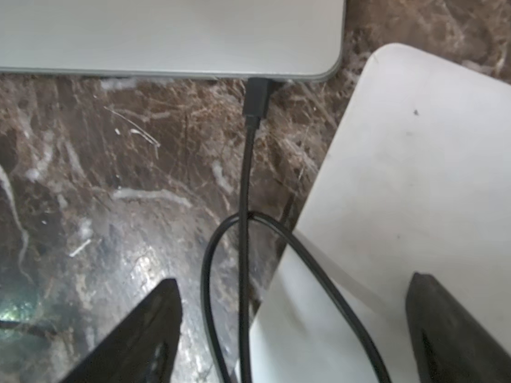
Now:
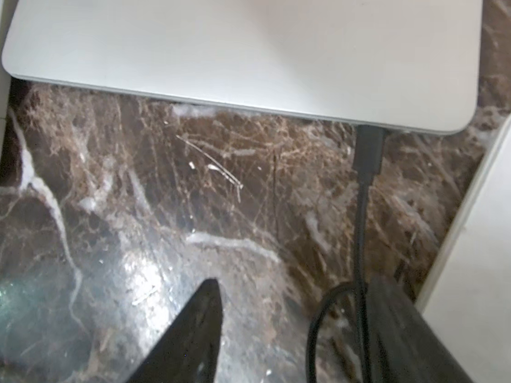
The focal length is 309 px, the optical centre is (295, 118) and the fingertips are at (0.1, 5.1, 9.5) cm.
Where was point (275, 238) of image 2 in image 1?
[187, 187]
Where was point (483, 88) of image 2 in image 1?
[359, 36]
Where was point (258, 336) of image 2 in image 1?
[174, 272]
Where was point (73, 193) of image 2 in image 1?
[19, 166]
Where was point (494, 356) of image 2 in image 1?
[351, 259]
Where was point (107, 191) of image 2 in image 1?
[48, 161]
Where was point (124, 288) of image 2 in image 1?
[63, 243]
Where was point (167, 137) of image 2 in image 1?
[96, 109]
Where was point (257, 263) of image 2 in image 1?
[172, 209]
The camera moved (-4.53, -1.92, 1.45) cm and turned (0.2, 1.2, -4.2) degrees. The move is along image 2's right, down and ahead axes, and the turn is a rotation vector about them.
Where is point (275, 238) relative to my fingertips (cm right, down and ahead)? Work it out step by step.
In image 1: (187, 187)
Lens distortion: small
Without the rotation = (187, 187) rotated by (-0.2, -1.2, 4.2) degrees = (175, 180)
Disparity in x = 175 - 275 = -100 px
Pixels from centre = 175 - 295 = -120 px
Depth = (focal length × move right - pixels from centre × move ahead) / disparity = (309 × (-4.53) - (-120) × 1.45) / (-100) = (-1399.77 - (-174)) / (-100) = -1225.77 / (-100) = 12.3 cm
Right of the camera ≈ -0.8 cm
Down from the camera ≈ 4.5 cm
Offset = (right, down, depth) - fingertips = (-0.8, 4.5, 12.3) - (0.1, 5.1, 9.5) = (-0.9, -0.6, 2.8) cm
Between the fingers? no
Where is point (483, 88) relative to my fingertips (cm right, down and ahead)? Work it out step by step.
In image 1: (359, 36)
Lens distortion: small
Without the rotation = (359, 36) rotated by (-0.2, -1.2, 4.2) degrees = (358, 42)
Disparity in x = 358 - 483 = -125 px
Pixels from centre = 358 - 295 = 63 px
Depth = (focal length × move right - pixels from centre × move ahead) / disparity = (309 × (-4.53) - 63 × 1.45) / (-125) = (-1399.77 - 91.35) / (-125) = -1491.12 / (-125) = 11.9 cm
Right of the camera = (x - centre x) × depth / focal length = (483 - 295) × 11.9 / 309 = 7.2 cm
Down from the camera = (y - centre y) × depth / focal length = (88 - 118) × 11.9 / 309 = -1.2 cm
Offset = (right, down, depth) - fingertips = (7.2, -1.2, 11.9) - (0.1, 5.1, 9.5) = (7.1, -6.3, 2.4) cm
Between the fingers? no
